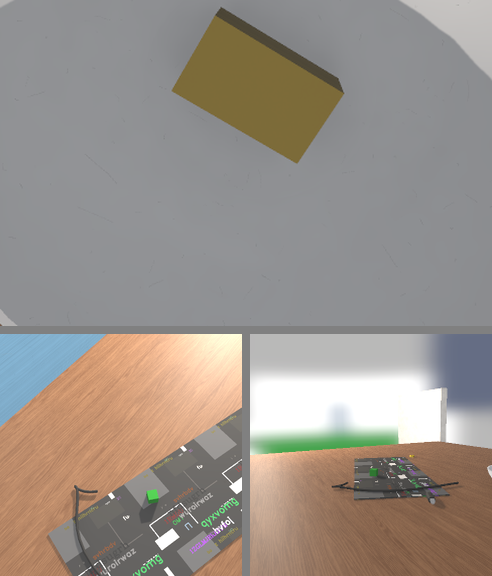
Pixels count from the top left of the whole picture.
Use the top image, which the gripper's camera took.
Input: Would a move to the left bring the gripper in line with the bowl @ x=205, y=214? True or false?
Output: true
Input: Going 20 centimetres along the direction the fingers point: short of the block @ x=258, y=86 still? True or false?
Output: false
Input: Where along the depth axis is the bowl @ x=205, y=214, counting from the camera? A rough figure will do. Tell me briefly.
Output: Relative to the camera, the bowl @ x=205, y=214 sits at a depth of 21 centimetres.
